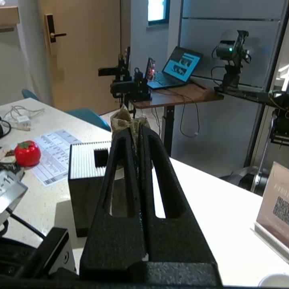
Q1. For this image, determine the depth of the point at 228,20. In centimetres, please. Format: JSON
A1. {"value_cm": 160.6}

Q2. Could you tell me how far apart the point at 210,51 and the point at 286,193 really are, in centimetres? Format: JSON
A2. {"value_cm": 140.8}

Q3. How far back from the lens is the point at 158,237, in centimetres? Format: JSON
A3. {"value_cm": 7.6}

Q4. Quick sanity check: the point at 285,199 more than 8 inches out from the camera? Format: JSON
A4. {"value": true}

